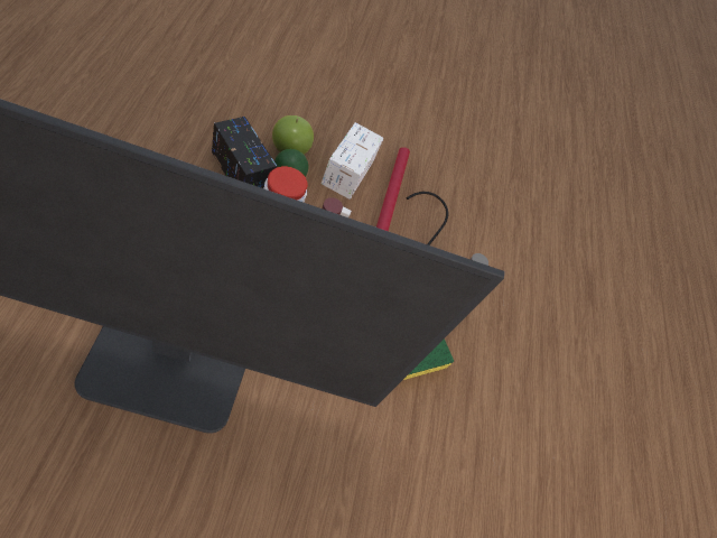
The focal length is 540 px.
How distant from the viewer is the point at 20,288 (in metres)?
0.694

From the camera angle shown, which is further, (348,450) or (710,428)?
(710,428)

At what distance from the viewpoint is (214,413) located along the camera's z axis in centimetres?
78.8

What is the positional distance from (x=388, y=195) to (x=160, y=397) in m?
0.569

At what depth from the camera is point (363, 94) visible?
126.1 centimetres

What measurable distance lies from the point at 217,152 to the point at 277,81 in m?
0.282

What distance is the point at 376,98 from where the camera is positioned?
1.268 m

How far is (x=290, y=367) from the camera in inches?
28.82

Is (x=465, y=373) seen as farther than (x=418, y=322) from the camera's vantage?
Yes

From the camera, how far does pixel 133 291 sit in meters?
0.641

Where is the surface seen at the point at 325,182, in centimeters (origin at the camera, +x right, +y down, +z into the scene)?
(-6.5, -17.2, 107.4)

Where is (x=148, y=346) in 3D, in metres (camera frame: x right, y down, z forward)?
(-0.314, 0.116, 0.811)

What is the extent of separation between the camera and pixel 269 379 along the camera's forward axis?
847 millimetres

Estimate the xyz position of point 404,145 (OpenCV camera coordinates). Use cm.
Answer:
(10.4, -27.7, 121.2)

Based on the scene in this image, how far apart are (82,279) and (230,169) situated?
41.6 centimetres

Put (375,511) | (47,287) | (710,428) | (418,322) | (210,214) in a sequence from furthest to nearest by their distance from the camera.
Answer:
(710,428)
(375,511)
(47,287)
(418,322)
(210,214)

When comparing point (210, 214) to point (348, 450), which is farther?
point (348, 450)

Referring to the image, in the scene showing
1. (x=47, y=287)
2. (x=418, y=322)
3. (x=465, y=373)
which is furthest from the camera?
(x=465, y=373)

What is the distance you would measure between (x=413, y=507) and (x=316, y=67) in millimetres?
958

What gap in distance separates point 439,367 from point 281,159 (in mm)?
474

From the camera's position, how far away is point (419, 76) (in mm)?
1356

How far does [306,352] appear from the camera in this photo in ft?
2.250

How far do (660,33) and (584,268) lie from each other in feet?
3.944
